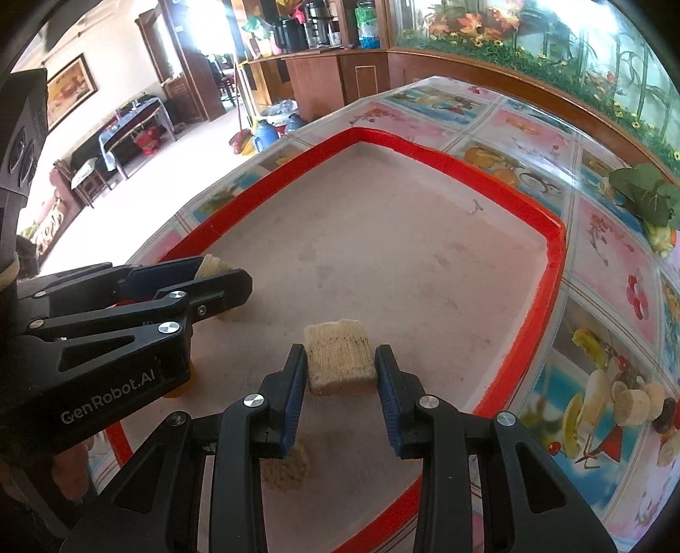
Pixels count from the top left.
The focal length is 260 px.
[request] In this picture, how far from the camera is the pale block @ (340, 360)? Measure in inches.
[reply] ~4.0 inches.
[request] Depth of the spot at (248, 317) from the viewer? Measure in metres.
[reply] ~0.150 metres.
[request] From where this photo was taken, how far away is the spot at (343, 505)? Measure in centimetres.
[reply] ~9.0 centimetres.
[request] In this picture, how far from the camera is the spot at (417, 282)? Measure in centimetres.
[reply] ~14.9 centimetres.
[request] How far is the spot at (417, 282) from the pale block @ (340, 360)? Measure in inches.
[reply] ~2.9 inches.
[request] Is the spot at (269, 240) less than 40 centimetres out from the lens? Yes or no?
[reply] Yes.
